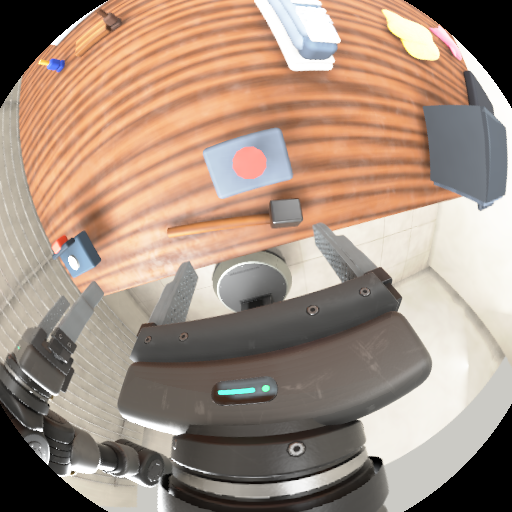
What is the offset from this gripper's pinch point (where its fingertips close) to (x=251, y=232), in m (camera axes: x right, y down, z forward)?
(-0.007, -0.054, 0.274)

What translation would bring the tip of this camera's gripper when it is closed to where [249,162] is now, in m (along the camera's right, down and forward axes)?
(-0.003, -0.095, 0.016)

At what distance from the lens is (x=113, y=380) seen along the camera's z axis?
847mm

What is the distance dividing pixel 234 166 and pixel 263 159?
3.1cm

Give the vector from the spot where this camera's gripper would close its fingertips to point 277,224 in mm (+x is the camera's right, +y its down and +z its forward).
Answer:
(47, -60, 201)

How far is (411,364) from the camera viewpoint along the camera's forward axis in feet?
0.090

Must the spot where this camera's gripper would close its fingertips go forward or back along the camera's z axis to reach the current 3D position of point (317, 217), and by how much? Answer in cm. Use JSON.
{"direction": "forward", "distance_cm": 26.1}

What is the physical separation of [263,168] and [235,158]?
31mm

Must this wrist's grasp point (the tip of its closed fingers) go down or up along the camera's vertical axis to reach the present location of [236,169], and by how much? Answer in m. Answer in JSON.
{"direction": "up", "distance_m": 0.088}

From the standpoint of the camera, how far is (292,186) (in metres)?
0.373

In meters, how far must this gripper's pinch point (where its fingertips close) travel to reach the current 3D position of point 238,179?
0.140

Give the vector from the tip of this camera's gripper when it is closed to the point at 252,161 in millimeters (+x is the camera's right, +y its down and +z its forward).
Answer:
(0, -96, 16)

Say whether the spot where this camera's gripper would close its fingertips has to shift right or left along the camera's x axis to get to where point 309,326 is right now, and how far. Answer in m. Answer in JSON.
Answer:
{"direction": "right", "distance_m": 0.021}

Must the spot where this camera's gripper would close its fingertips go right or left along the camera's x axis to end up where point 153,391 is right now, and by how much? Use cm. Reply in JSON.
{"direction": "left", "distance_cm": 3.1}

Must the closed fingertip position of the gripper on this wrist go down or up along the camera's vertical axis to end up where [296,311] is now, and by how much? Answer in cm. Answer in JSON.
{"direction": "down", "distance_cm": 2.2}

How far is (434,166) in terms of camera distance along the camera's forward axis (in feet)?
0.875

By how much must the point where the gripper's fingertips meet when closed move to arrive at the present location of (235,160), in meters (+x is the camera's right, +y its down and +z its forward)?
(-0.018, -0.096, 0.014)

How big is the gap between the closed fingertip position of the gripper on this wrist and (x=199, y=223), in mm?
277

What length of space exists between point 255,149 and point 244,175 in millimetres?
31

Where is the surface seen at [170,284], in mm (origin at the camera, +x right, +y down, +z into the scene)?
(-65, 22, 125)
